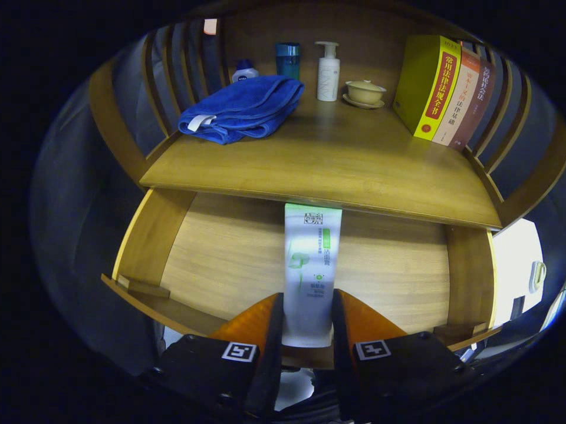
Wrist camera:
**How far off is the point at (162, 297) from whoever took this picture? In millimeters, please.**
263

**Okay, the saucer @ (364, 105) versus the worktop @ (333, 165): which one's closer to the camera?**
worktop

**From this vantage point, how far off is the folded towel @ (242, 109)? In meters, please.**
0.252

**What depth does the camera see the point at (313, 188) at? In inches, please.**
8.4

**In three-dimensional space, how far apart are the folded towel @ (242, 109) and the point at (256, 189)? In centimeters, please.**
15.7

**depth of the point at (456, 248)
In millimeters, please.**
253

